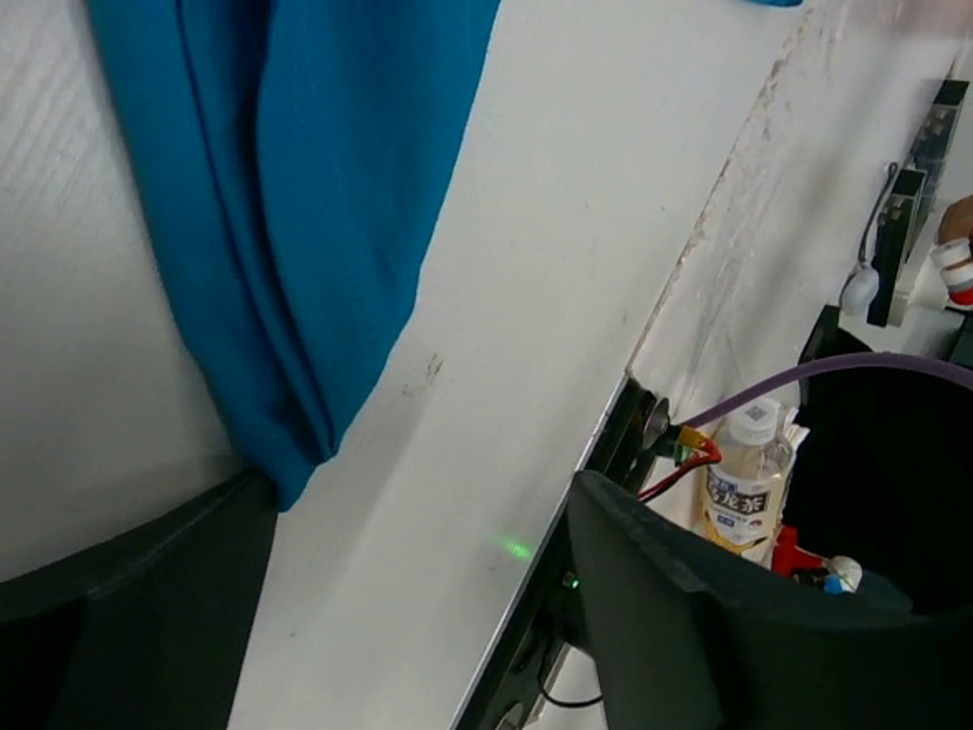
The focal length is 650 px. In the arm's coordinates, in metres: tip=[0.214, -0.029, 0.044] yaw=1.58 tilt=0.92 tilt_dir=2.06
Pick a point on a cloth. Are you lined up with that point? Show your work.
Cloth: pixel (292, 128)
Spot straight below the gripper: (335, 437)
Gap right in the image ≈ -0.015 m
Gap up in the image ≈ 0.075 m
Image right, in the arm's axes = (cos(yaw), sin(yaw)) = (cos(1.58), sin(1.58)) = (-0.009, 1.000)
Image up, in the arm's axes = (-sin(yaw), cos(yaw)) = (-1.000, -0.009)
Move = gap right * image right + gap up * image up = -0.015 * (-0.009, 1.000) + 0.075 * (-1.000, -0.009) = (-0.075, -0.016) m
New position = tip + move = (0.214, -0.029) + (-0.075, -0.016) = (0.139, -0.045) m
Distance to move = sqrt((-0.075)^2 + (-0.016)^2) = 0.077 m
Lined up (within 0.02 m)? 0.077 >= 0.02, so no
